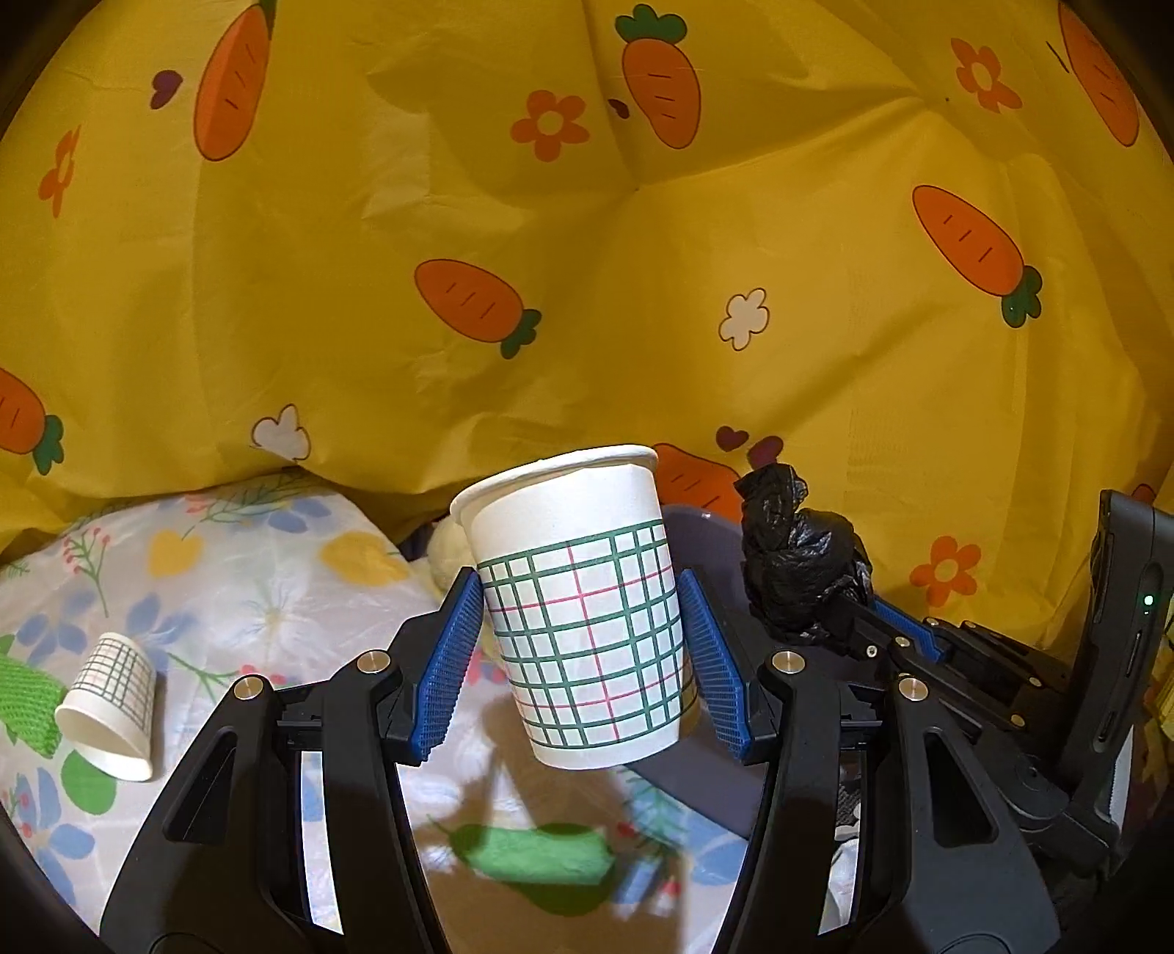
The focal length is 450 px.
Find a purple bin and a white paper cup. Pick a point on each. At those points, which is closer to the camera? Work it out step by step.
Purple bin: pixel (705, 529), depth ≈ 40.1 cm
White paper cup: pixel (580, 610), depth ≈ 9.5 cm
Comparison: 9.5 < 40.1
Answer: white paper cup
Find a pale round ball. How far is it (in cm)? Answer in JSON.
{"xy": [448, 551], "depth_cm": 41.5}
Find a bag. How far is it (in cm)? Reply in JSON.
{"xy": [800, 566], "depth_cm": 16.2}
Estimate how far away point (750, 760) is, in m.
0.061
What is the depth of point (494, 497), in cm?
10.2
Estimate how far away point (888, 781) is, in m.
0.045
